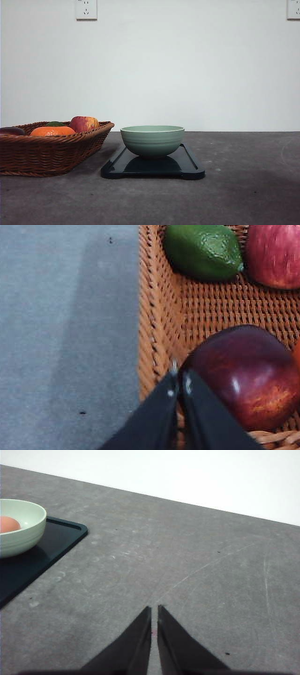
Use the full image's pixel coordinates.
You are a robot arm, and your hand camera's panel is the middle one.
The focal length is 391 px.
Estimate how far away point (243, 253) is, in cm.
37.6
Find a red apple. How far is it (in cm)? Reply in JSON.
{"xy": [284, 250], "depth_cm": 33.5}
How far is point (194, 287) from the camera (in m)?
0.37
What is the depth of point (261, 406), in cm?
19.8
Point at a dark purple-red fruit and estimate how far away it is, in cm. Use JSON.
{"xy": [243, 377], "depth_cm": 19.9}
